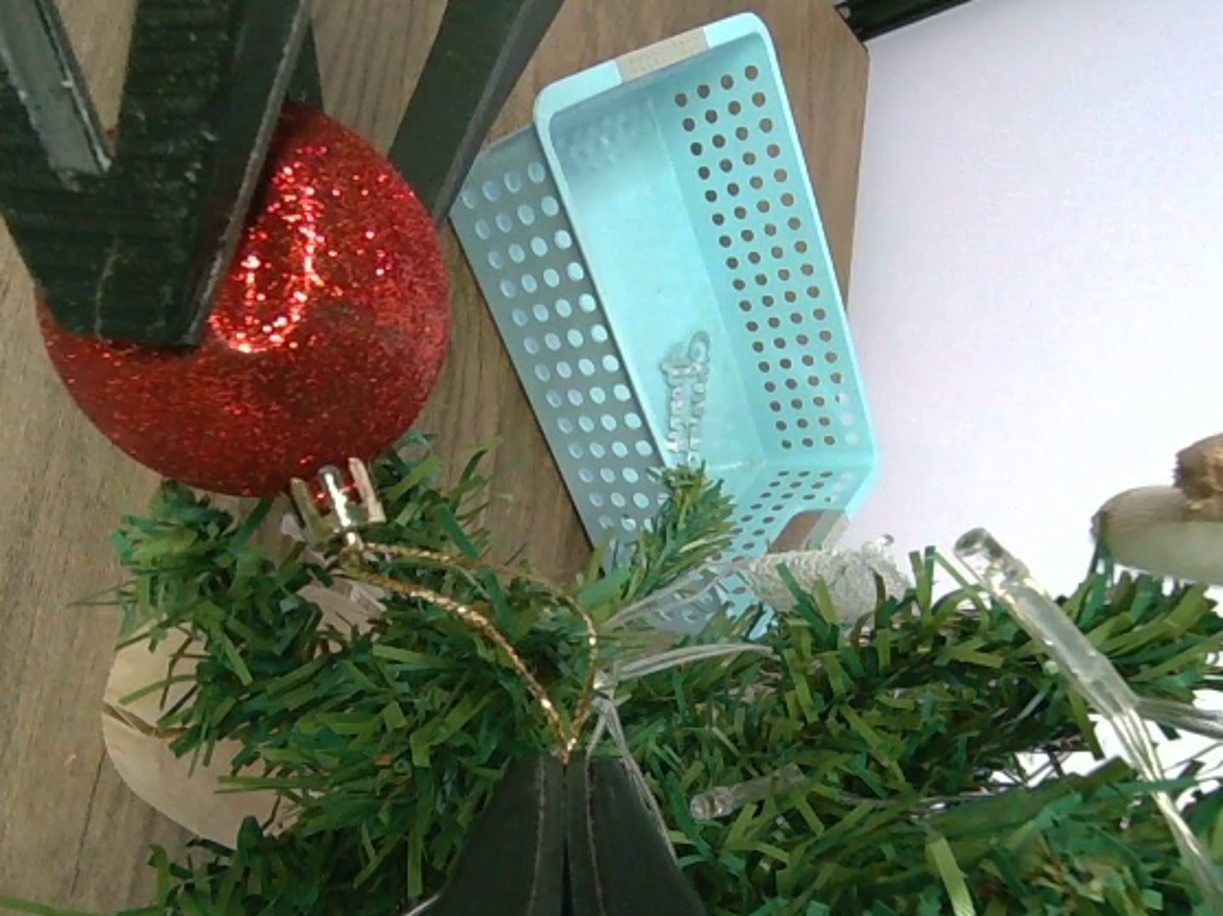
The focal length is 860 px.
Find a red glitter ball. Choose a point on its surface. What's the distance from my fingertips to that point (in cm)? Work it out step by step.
Where the fingertips would meet: at (562, 806), depth: about 9.5 cm
Red glitter ball: at (312, 371), depth: about 9.3 cm
Forward = object depth - fingertip depth = 9.3 - 9.5 = -0.2 cm
Right of the fingertips: about -2.7 cm
Down from the fingertips: about -4.8 cm
Straight-line distance = sqrt(forward^2 + right^2 + down^2) = sqrt((-0.2)^2 + (-2.7)^2 + (-4.8)^2) = 5.5 cm
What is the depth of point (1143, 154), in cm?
61.7
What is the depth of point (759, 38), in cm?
46.9
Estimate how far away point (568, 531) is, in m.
0.477
